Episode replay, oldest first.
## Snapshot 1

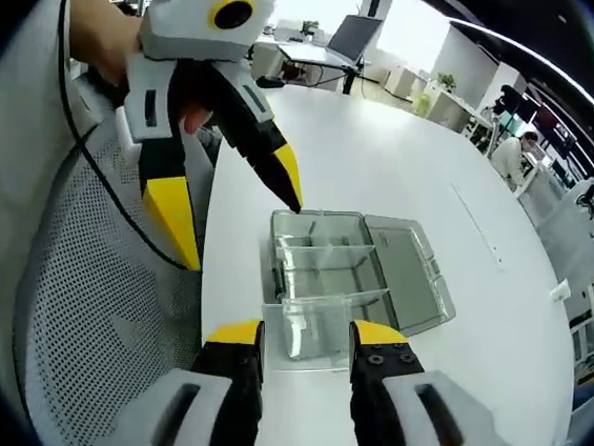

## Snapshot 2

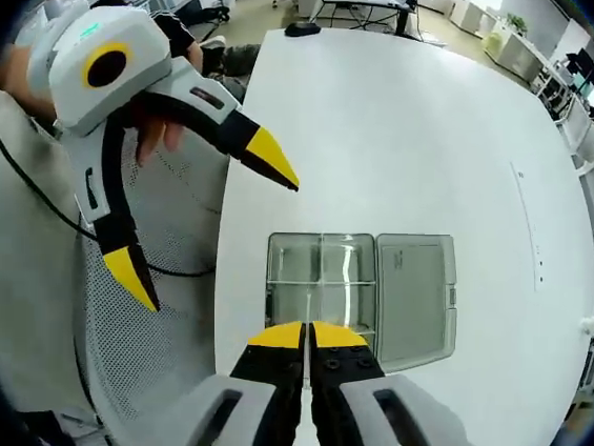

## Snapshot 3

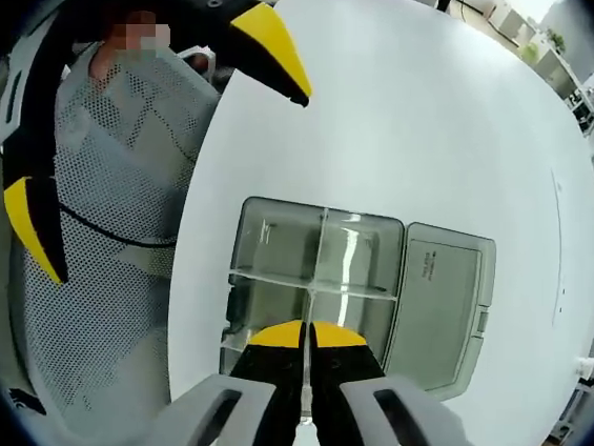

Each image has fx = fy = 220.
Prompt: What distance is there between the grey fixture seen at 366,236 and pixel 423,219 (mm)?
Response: ~65 mm

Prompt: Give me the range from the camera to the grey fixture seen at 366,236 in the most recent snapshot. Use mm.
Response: ~188 mm

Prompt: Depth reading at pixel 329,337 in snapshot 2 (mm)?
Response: ~87 mm

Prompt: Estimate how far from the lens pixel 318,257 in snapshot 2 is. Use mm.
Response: ~276 mm

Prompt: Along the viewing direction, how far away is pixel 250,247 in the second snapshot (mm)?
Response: ~287 mm

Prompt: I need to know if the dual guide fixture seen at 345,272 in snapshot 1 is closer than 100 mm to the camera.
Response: nope

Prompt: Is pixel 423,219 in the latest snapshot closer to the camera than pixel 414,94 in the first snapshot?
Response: yep

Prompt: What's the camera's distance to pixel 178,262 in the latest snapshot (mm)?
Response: ~193 mm

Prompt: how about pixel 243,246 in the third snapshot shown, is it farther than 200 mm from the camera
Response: nope

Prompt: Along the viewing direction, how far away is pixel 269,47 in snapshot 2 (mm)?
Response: ~437 mm

